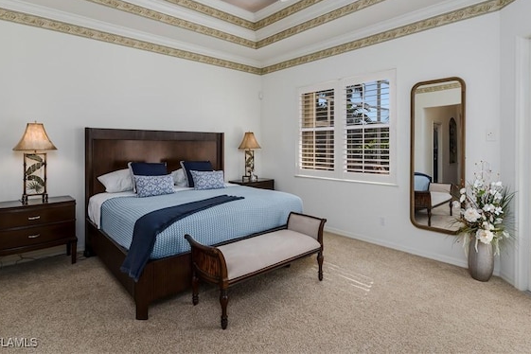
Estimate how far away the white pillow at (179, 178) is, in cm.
438.7
